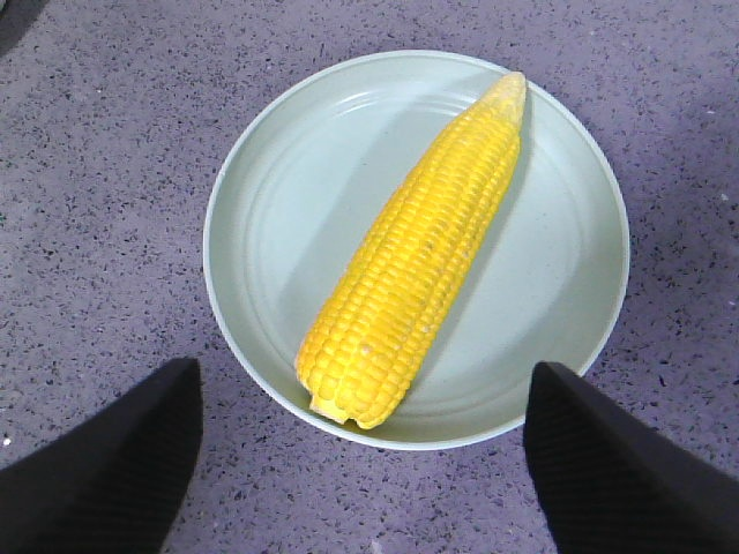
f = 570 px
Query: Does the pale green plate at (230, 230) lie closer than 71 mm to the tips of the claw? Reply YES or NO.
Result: NO.
